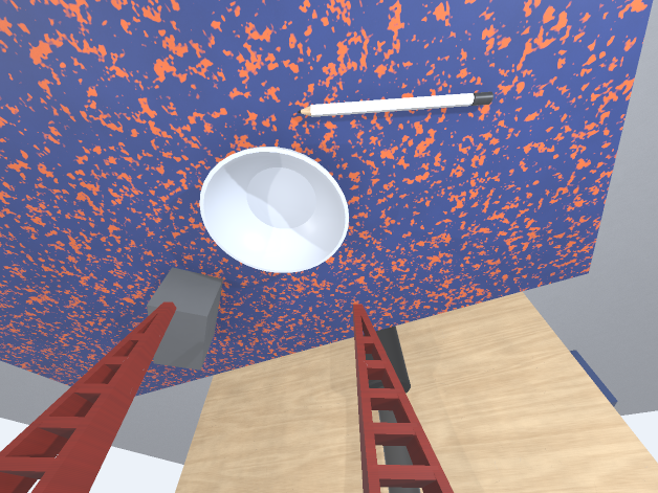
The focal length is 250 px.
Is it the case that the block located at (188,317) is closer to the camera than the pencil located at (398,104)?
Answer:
No
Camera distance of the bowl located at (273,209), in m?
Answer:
0.247 metres
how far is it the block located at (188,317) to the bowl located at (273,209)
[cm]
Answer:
15.1 centimetres
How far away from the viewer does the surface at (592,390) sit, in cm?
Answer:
42.2 centimetres
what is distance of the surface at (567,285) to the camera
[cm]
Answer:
150.6 centimetres
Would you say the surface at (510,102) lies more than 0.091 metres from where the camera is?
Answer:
Yes
